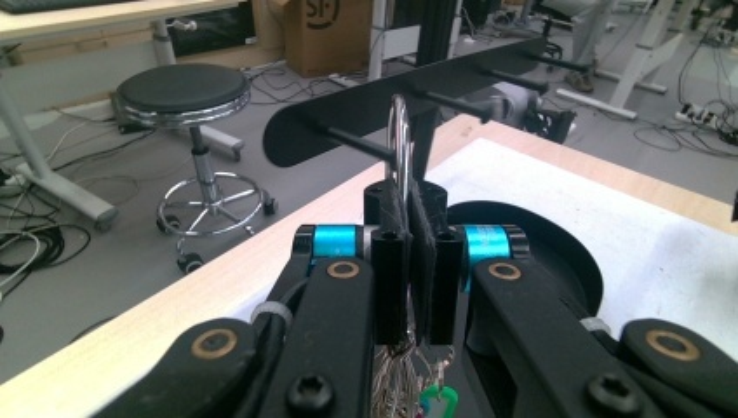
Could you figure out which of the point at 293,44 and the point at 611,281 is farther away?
the point at 293,44
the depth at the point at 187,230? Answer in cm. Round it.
about 115 centimeters
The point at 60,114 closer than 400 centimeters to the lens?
yes
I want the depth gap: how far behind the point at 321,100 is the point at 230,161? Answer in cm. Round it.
about 144 centimeters
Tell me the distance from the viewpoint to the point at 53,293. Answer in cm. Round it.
about 103 centimeters
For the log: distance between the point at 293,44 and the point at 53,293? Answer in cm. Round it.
about 187 centimeters
